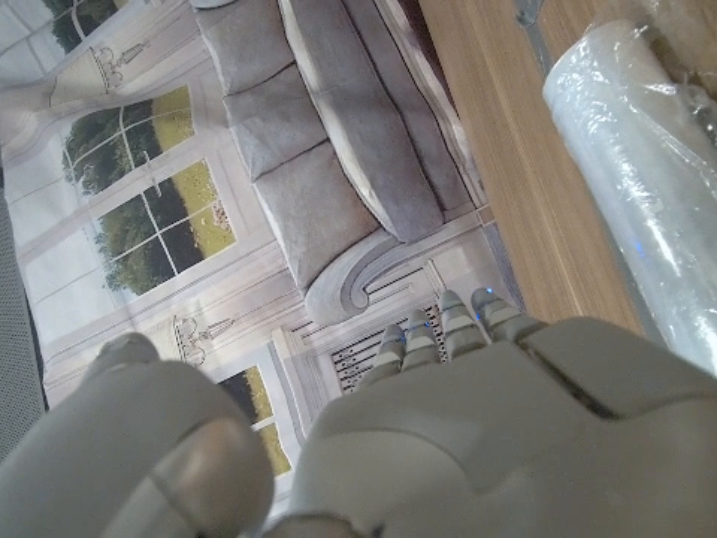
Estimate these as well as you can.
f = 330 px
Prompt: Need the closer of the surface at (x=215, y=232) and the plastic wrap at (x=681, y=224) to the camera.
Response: the plastic wrap at (x=681, y=224)

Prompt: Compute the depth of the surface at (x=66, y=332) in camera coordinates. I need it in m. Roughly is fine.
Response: around 0.61 m

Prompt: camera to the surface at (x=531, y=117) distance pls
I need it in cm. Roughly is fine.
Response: around 30 cm

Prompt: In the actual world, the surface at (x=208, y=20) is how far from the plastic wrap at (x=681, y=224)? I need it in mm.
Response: around 802 mm

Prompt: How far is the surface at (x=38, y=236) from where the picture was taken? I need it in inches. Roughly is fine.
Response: around 25 in

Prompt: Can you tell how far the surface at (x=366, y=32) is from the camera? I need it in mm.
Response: around 611 mm

